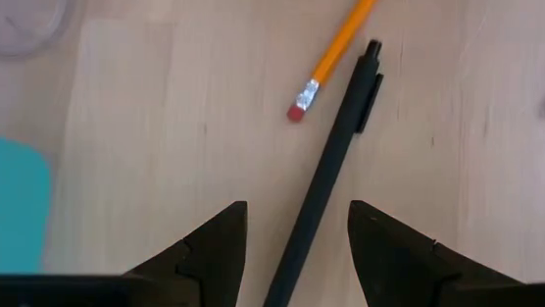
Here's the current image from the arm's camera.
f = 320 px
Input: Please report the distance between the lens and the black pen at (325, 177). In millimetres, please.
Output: 138
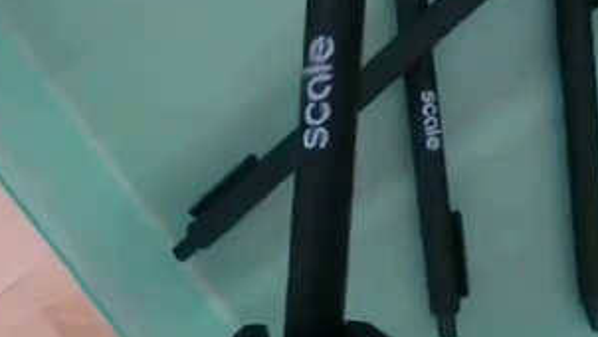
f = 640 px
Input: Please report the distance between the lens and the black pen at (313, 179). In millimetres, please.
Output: 95
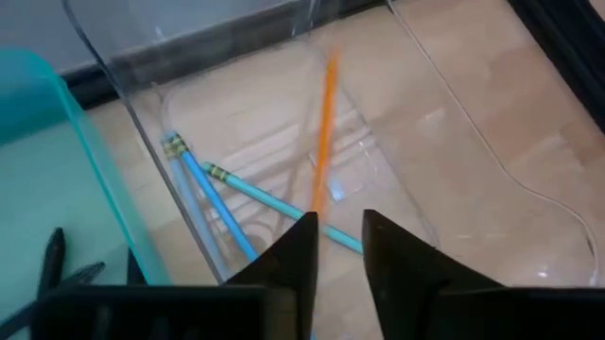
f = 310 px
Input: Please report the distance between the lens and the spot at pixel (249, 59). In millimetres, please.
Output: 253
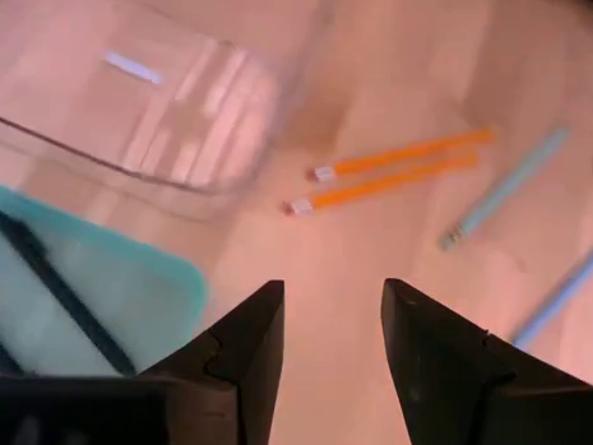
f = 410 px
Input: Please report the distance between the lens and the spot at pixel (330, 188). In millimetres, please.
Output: 320
